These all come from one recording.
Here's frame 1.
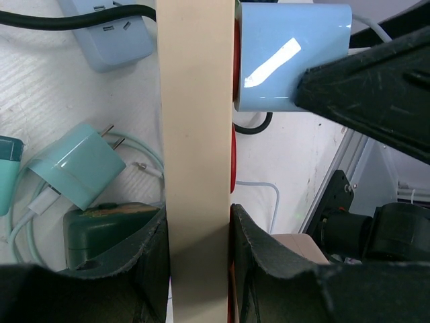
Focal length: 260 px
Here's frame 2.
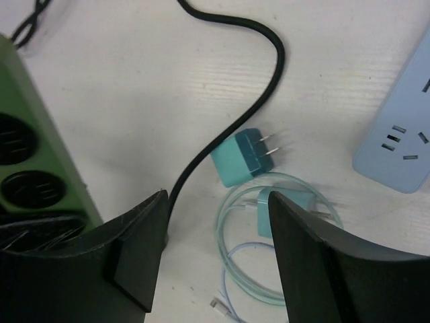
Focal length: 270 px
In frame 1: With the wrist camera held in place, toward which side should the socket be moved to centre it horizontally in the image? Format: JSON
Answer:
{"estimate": "right"}
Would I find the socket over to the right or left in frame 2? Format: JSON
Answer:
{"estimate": "right"}
